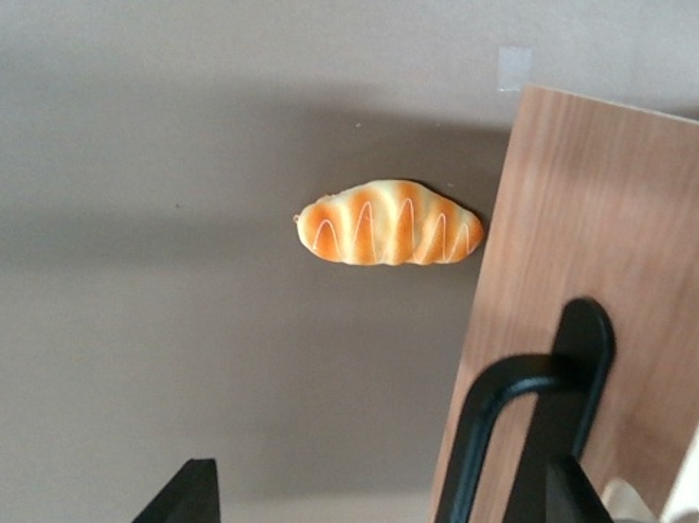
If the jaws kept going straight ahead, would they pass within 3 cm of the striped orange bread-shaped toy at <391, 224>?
nope
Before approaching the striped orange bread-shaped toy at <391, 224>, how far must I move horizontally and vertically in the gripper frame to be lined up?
left by 7 mm, up by 40 mm
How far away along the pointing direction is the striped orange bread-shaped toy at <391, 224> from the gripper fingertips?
230 mm
